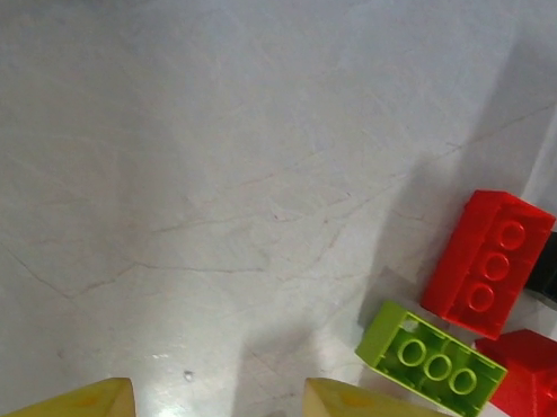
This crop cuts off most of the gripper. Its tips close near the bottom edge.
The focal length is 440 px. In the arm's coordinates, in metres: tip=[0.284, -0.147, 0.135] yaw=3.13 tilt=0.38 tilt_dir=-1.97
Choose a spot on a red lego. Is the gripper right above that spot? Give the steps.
Red lego: pixel (500, 236)
Going straight down, the gripper lands at: (179, 285)
Gap right in the image ≈ 0.146 m
Gap up in the image ≈ 0.023 m
Image right, in the arm's axes = (cos(yaw), sin(yaw)) = (cos(3.13), sin(3.13)) = (-1.000, 0.012)
Image up, in the arm's axes = (-sin(yaw), cos(yaw)) = (-0.012, -1.000)
Move = gap right × image right + gap up × image up = 0.146 × (-1.000, 0.012) + 0.023 × (-0.012, -1.000) = (-0.146, -0.021) m
Target = tip + move = (0.284, -0.147) + (-0.146, -0.021) = (0.138, -0.168) m
Distance to move = √((-0.146)² + (-0.021)²) = 0.148 m
Lined up (within 0.02 m)? 0.148 ≥ 0.02, so no
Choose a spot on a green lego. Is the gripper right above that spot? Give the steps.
Green lego: pixel (403, 346)
Going straight down, the gripper lands at: (179, 285)
Gap right in the image ≈ 0.100 m
Gap up in the image ≈ -0.028 m
Image right, in the arm's axes = (cos(yaw), sin(yaw)) = (cos(3.13), sin(3.13)) = (-1.000, 0.012)
Image up, in the arm's axes = (-sin(yaw), cos(yaw)) = (-0.012, -1.000)
Move = gap right × image right + gap up × image up = 0.100 × (-1.000, 0.012) + (-0.028) × (-0.012, -1.000) = (-0.100, 0.029) m
Target = tip + move = (0.284, -0.147) + (-0.100, 0.029) = (0.184, -0.118) m
Distance to move = √((-0.100)² + 0.029²) = 0.104 m
Lined up (within 0.02 m)? 0.104 ≥ 0.02, so no
